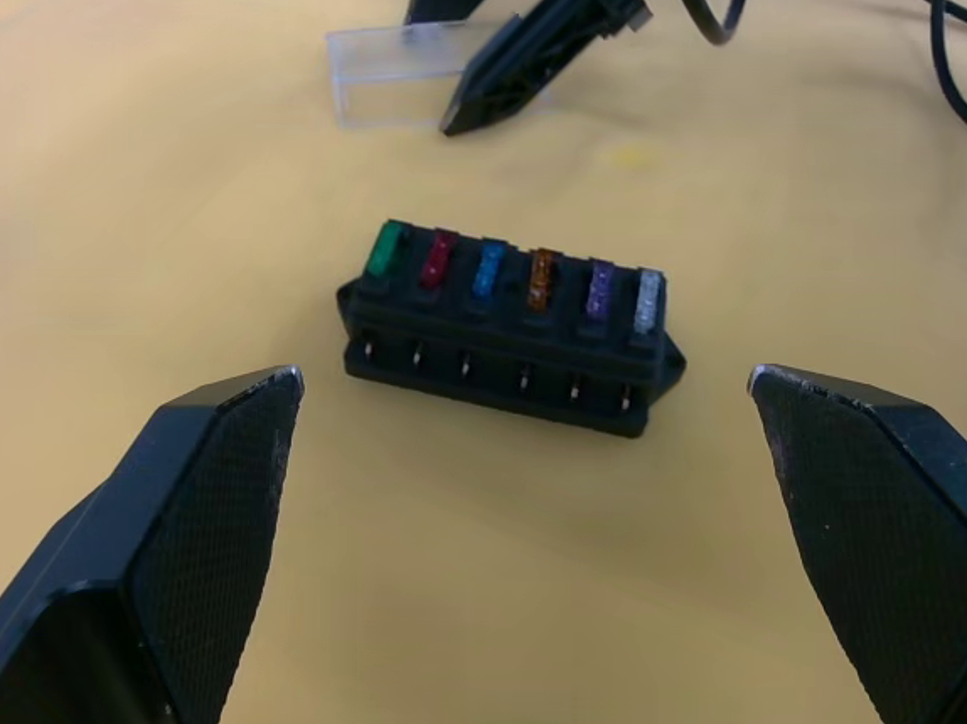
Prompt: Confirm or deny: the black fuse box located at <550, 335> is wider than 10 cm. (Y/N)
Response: N

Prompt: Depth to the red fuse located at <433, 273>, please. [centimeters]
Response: 18.7 cm

